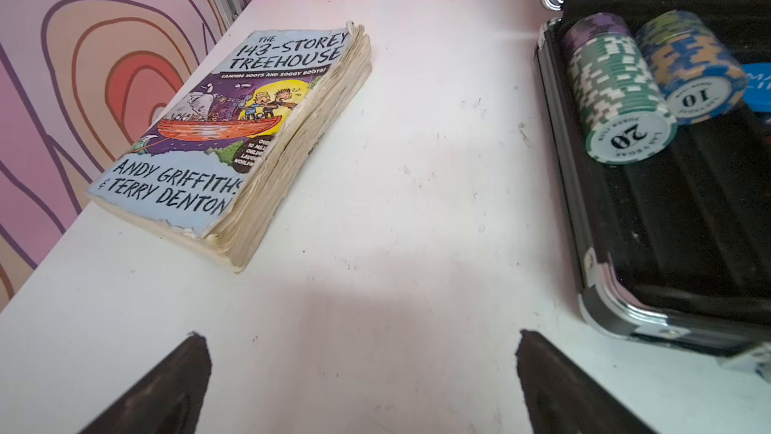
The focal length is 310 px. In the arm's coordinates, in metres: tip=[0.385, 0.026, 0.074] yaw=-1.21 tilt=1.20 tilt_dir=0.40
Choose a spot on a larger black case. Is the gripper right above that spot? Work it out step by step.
Larger black case: pixel (689, 224)
Spot straight below the gripper: (369, 395)
Offset right in the picture ~ 0.165 m
Offset up in the picture ~ 0.064 m
Picture right, in the arm's axes = (cos(yaw), sin(yaw)) = (cos(-1.21), sin(-1.21)) = (0.353, -0.936)
Picture up, in the arm's axes = (-sin(yaw), cos(yaw)) = (0.936, 0.353)
Move = offset right * picture right + offset up * picture up = 0.165 * (0.353, -0.936) + 0.064 * (0.936, 0.353) = (0.118, -0.132) m
Goal = tip + move = (0.385, 0.026) + (0.118, -0.132) = (0.503, -0.106) m
Distance to move = sqrt(0.118**2 + (-0.132)**2) = 0.177 m
Lined up (within 0.02 m)? 0.177 >= 0.02, so no
